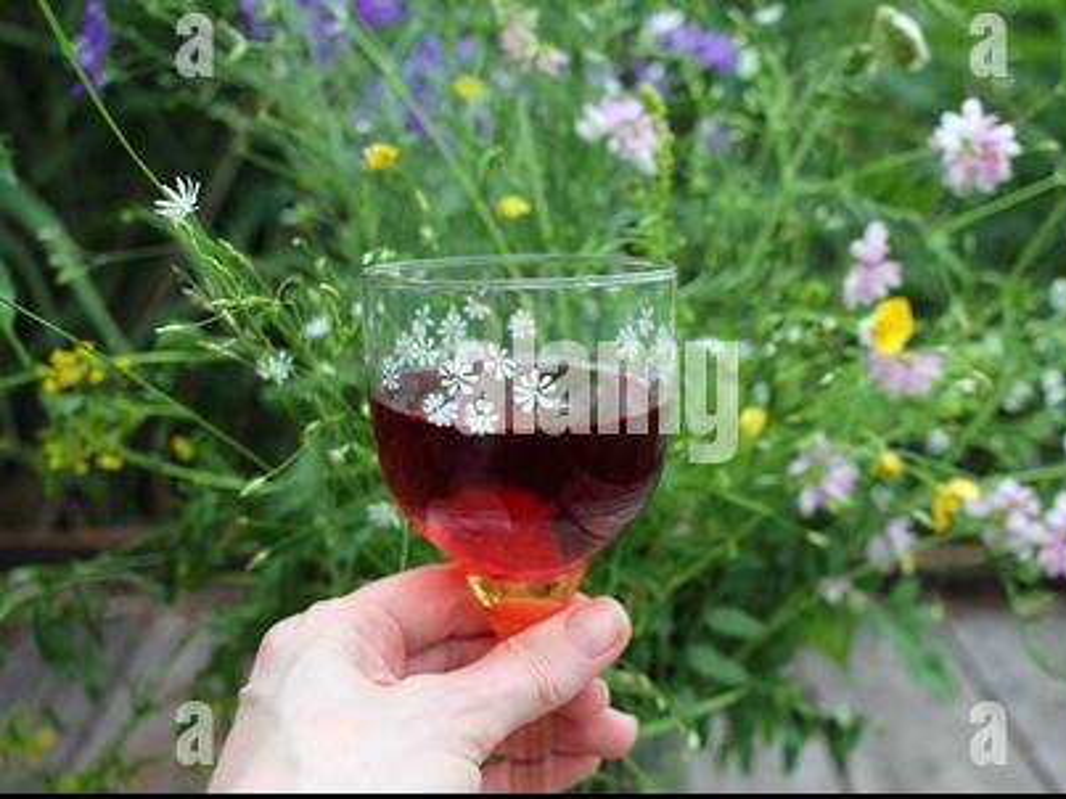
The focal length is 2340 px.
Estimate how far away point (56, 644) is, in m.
0.677
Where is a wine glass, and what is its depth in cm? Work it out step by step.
Pixel: (522, 416)
Endpoints: (517, 257), (527, 787)
Size in pixels = √((527 - 517)² + (787 - 257)²) = 530 px
Physical size ≈ 11.4 cm
Distance = focal length · physical size / size in pixels = 2340 · 11.4 / 530 = 50.3 cm
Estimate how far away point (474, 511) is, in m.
0.505
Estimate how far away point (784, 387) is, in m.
0.676
